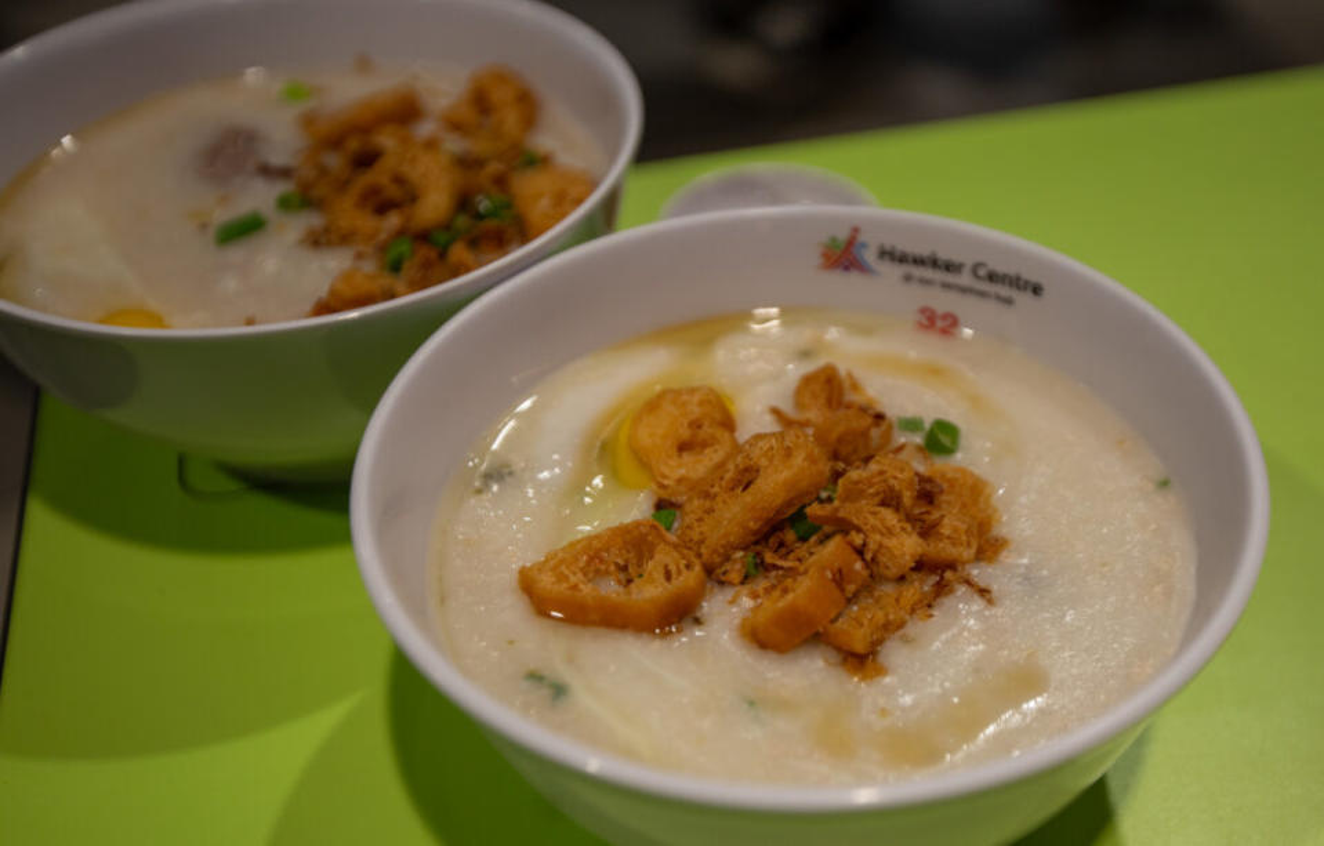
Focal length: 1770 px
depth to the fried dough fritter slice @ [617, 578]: 38 centimetres
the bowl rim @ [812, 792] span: 16 centimetres
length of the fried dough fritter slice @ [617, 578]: 4 centimetres
